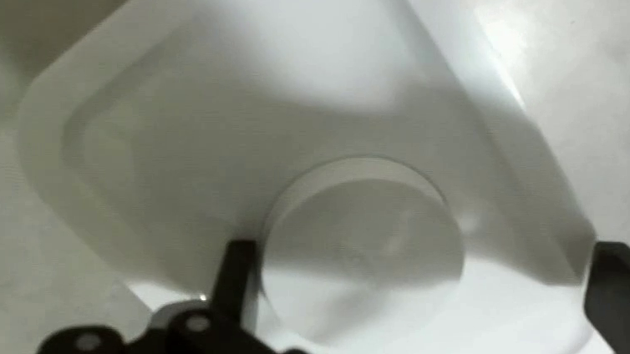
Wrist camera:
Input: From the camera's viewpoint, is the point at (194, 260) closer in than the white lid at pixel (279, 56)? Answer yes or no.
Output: No.
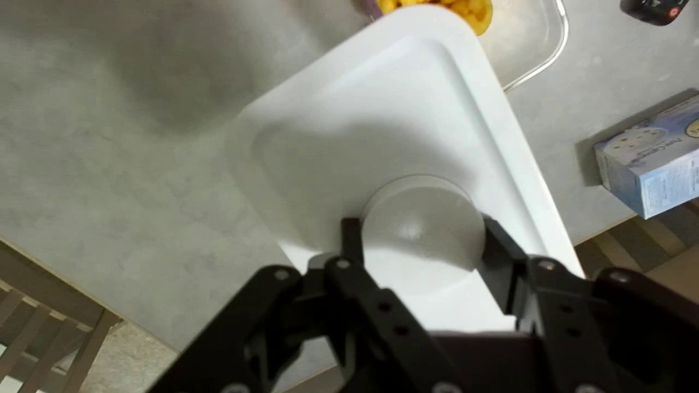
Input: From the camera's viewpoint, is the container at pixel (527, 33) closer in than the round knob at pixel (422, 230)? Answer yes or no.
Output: No.
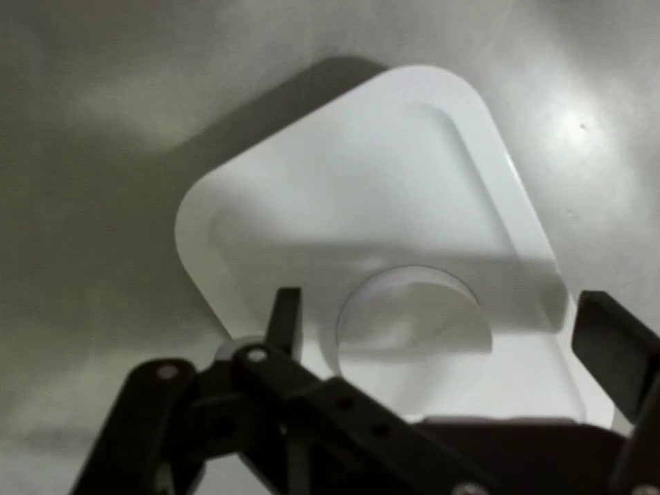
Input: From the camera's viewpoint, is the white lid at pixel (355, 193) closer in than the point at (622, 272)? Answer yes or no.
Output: Yes.
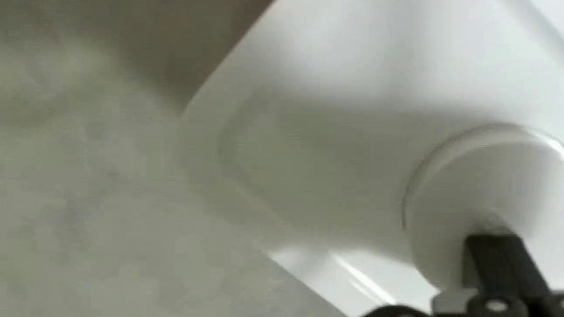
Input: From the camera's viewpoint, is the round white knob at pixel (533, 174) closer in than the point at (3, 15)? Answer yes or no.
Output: Yes.
